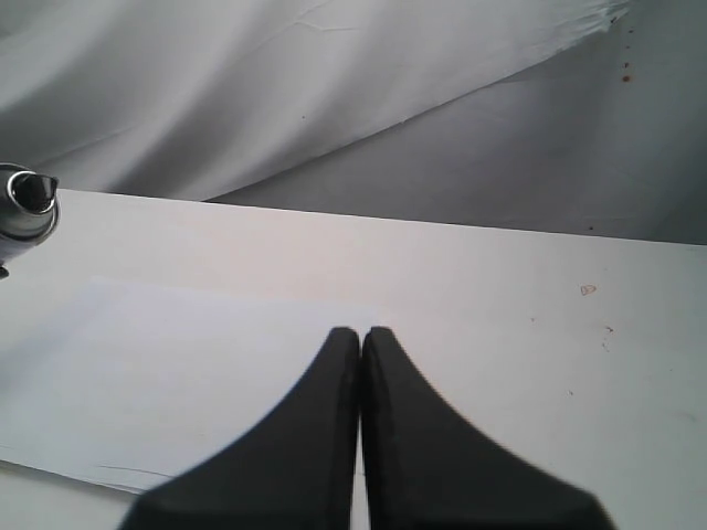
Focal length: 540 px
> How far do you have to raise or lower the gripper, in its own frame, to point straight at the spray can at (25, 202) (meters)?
0.030 meters down
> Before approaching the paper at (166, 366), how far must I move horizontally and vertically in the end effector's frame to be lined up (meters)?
0.151 meters to the left, 0.179 meters down
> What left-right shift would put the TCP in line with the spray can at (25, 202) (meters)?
0.216 meters to the left
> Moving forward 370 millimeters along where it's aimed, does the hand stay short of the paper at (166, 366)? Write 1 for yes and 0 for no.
0
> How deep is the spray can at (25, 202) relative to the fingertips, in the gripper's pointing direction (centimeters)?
25.5 centimeters
